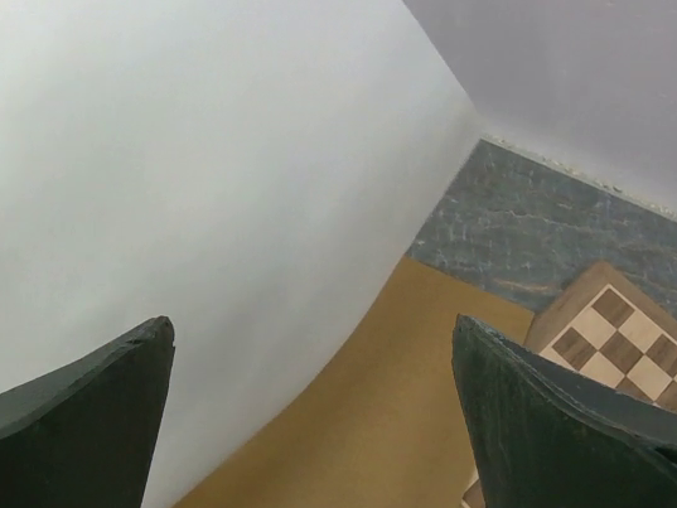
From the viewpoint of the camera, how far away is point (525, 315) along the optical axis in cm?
48.6

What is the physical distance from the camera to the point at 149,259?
19.6 centimetres

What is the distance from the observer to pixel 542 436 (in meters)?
0.091

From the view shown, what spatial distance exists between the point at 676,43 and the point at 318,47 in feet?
1.378

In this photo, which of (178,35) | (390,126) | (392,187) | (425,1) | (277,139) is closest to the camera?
(178,35)

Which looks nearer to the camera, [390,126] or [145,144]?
[145,144]

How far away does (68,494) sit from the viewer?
8.5 centimetres

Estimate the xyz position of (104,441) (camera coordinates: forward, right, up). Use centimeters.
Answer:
(9.9, -4.4, -3.5)

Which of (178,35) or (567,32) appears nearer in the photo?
(178,35)

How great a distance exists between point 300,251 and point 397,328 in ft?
0.805

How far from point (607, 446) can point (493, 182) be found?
55.1cm

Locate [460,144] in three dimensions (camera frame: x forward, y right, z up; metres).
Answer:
(0.322, 0.071, 0.064)

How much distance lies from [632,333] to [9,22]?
51.8cm

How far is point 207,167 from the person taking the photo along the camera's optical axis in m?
0.198

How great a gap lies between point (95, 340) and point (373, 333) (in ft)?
1.019

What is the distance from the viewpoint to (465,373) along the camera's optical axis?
0.446 feet

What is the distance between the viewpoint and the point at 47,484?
3.08 inches

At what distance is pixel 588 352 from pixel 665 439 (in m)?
0.460

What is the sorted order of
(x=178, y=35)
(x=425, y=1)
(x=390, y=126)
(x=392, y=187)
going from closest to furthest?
(x=178, y=35)
(x=390, y=126)
(x=392, y=187)
(x=425, y=1)

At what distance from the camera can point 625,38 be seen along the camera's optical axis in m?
0.498

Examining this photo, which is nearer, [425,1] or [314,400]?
[314,400]

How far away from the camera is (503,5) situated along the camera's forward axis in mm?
521

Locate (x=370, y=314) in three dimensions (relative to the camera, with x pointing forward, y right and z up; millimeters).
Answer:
(487, 28, -54)
